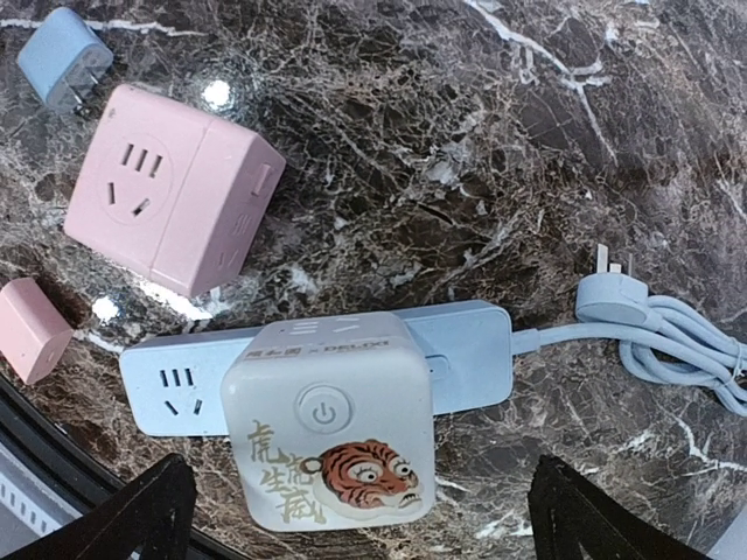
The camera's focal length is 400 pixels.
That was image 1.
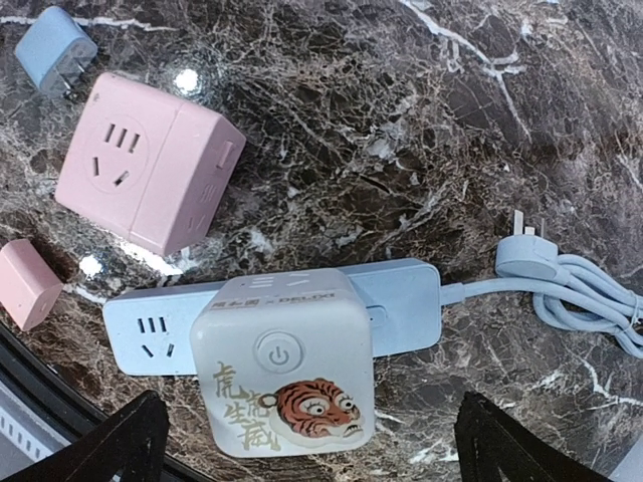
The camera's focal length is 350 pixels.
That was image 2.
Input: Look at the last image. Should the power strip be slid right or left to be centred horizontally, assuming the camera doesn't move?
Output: right
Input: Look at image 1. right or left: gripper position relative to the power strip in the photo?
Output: right
